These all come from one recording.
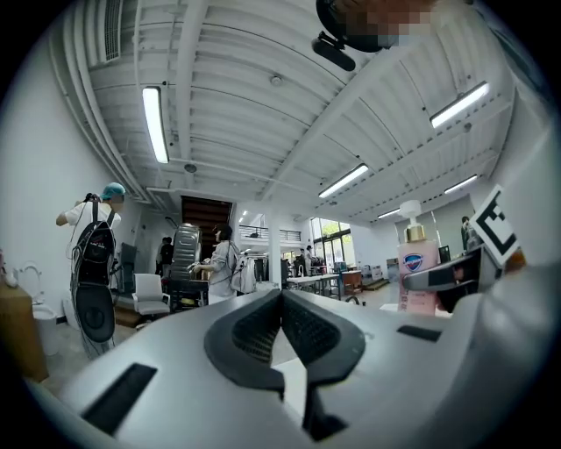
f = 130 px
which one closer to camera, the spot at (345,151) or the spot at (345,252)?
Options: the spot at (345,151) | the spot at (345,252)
the spot at (345,151)
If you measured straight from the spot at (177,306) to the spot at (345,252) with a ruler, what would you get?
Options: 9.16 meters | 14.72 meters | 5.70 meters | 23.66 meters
5.70 meters
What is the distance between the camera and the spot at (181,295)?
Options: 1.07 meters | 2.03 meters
2.03 meters
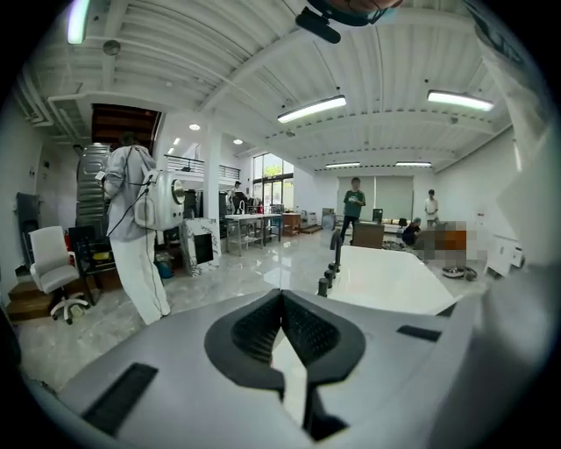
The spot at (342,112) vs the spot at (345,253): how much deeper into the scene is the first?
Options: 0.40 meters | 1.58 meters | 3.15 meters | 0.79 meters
0.79 meters
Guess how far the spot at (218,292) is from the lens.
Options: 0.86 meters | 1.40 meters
1.40 meters
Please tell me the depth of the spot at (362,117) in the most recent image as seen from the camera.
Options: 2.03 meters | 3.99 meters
2.03 meters
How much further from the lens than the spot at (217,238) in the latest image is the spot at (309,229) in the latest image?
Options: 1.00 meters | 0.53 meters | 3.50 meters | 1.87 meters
3.50 meters
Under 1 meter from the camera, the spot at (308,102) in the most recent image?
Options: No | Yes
No
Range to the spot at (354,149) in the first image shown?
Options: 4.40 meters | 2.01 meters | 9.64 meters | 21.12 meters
2.01 meters
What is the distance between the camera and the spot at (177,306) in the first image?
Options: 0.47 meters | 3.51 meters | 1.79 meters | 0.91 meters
1.79 meters
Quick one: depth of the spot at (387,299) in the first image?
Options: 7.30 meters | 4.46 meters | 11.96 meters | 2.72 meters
2.72 meters
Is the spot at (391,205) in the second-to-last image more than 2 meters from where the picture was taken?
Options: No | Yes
Yes
